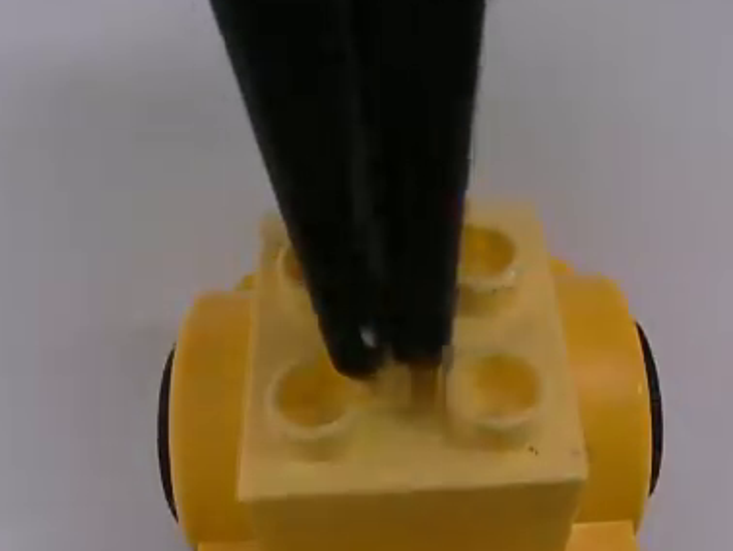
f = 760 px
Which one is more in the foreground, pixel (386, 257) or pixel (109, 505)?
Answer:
pixel (386, 257)
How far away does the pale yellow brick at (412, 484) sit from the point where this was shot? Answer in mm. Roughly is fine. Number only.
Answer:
66
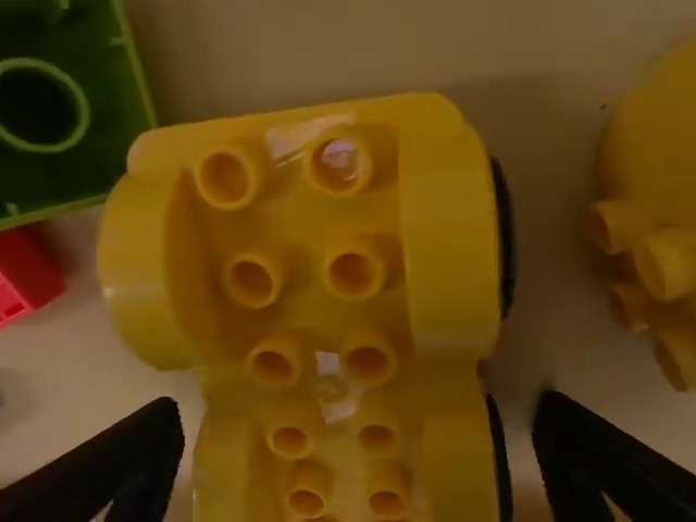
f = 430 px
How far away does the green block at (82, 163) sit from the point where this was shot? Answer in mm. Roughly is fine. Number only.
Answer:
73
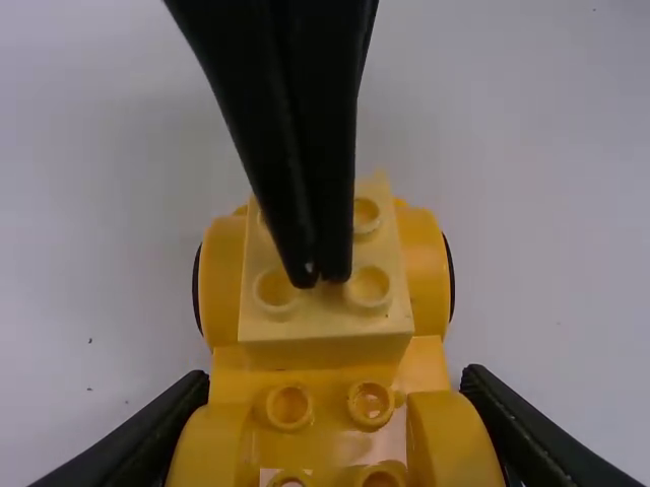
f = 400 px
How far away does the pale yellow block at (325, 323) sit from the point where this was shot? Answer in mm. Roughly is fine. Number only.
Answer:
73
